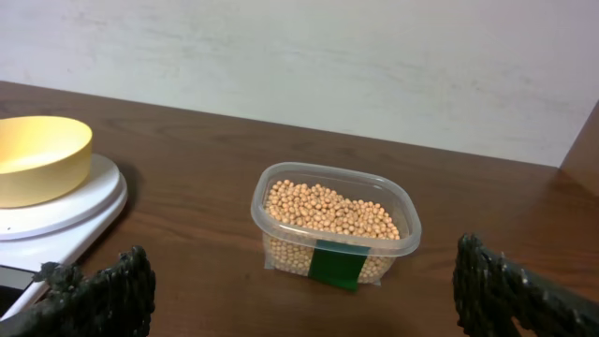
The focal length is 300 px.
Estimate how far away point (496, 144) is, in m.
0.632
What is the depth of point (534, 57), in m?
0.546
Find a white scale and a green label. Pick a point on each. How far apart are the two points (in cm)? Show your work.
White scale: pixel (51, 229), depth ≈ 26.8 cm
Green label: pixel (335, 267), depth ≈ 27.7 cm
Difference in the image plane ≈ 25.7 cm
Depth difference = 27.7 − 26.8 = 0.9 cm
Total distance = √(difference in the image plane² + depth difference²) = √(25.7² + 0.9²) = 25.7 cm
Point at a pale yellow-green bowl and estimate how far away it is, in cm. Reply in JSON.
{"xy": [44, 140], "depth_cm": 33.0}
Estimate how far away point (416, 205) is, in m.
0.447
